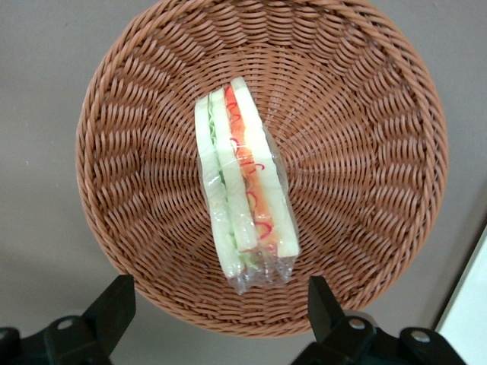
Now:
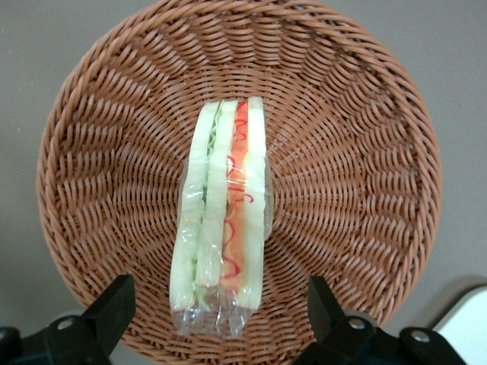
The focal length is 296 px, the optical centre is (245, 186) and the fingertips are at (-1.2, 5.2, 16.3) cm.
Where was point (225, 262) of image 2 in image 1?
[257, 225]
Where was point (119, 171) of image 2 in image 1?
[148, 188]
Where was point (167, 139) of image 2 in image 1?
[177, 145]
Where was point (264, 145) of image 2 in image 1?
[258, 117]
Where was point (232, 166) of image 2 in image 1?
[236, 145]
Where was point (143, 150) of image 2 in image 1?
[161, 162]
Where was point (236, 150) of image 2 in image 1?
[235, 131]
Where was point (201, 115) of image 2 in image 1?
[196, 113]
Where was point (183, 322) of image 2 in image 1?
[239, 284]
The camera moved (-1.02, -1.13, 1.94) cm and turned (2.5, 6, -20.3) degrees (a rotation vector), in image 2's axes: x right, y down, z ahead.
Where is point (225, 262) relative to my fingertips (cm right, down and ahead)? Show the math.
Same point in image 1: (257, 225)
Lens distortion: small
With the camera's turn undone = (257, 225) rotated by (-2.5, -6, 20.3) degrees = (210, 234)
Parallax in y = 234 − 262 = -28 px
Pixels from centre = 234 − 186 = 48 px
Depth = (focal length × move down − pixels from centre × move ahead) / parallax = (296 × (-1.13) − 48 × 1.94) / (-28) = (-334.48 − 93.12) / (-28) = -427.6 / (-28) = 15.3 cm
Right of the camera = (x − centre x) × depth / focal length = (225 − 245) × 15.3 / 296 = -1.0 cm
Down from the camera = (y − centre y) × depth / focal length = (262 − 186) × 15.3 / 296 = 3.9 cm
Offset = (right, down, depth) − fingertips = (-1.0, 3.9, 15.3) − (-1.2, 5.2, 16.3) = (0.2, -1.3, -1.0) cm
Is that point where the fingertips would close? maybe
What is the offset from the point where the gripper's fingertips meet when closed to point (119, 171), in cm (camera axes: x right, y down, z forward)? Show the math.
Same point in image 1: (148, 188)
Lens distortion: small
With the camera's turn undone = (148, 188) rotated by (-2.5, -6, 20.3) degrees = (116, 160)
Parallax in y = 160 − 171 = -11 px
Pixels from centre = 160 − 186 = -26 px
Depth = (focal length × move down − pixels from centre × move ahead) / parallax = (296 × (-1.13) − (-26) × 1.94) / (-11) = (-334.48 − (-50.44)) / (-11) = -284.04 / (-11) = 25.8 cm
Right of the camera = (x − centre x) × depth / focal length = (119 − 245) × 25.8 / 296 = -11.0 cm
Down from the camera = (y − centre y) × depth / focal length = (171 − 186) × 25.8 / 296 = -1.3 cm
Offset = (right, down, depth) − fingertips = (-11.0, -1.3, 25.8) − (-1.2, 5.2, 16.3) = (-9.8, -6.5, 9.5) cm
Is that point where the fingertips would close? no
